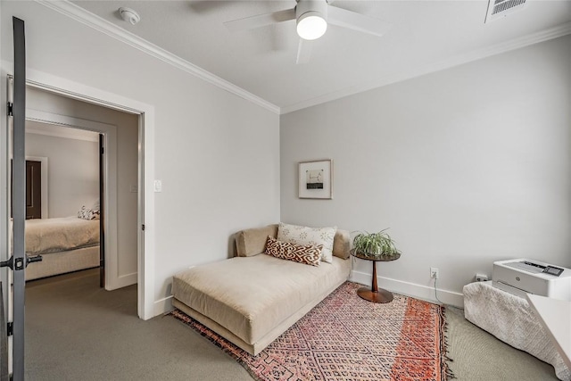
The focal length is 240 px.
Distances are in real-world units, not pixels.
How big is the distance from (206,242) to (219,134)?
131cm

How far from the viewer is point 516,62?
2.17 metres

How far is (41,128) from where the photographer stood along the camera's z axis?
465 cm

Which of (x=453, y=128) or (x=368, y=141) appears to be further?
(x=368, y=141)

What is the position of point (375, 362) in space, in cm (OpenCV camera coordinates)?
(63, 122, 167)

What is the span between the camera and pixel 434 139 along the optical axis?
101 inches

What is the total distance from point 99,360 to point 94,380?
21 cm

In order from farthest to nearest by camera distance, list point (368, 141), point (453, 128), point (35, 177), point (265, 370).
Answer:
point (35, 177)
point (368, 141)
point (453, 128)
point (265, 370)

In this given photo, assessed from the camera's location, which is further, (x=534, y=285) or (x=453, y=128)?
(x=453, y=128)

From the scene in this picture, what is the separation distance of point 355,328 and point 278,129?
2.95 meters

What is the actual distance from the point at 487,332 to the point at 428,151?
174 cm

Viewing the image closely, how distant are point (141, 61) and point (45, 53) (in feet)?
2.22

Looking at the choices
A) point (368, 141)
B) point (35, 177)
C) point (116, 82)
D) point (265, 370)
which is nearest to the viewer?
point (265, 370)

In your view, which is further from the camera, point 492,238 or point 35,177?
point 35,177

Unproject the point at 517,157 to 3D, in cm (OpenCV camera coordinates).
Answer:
(213, -30, 216)

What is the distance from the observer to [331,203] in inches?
130

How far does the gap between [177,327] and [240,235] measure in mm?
1139

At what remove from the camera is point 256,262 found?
2.62m

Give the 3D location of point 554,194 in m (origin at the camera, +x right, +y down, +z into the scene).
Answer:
(2.30, 0.04, 2.01)

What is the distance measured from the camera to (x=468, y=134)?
2.37m

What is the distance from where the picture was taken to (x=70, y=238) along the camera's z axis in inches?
138

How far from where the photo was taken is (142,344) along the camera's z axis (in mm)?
1863

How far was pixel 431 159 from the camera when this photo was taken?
257 cm
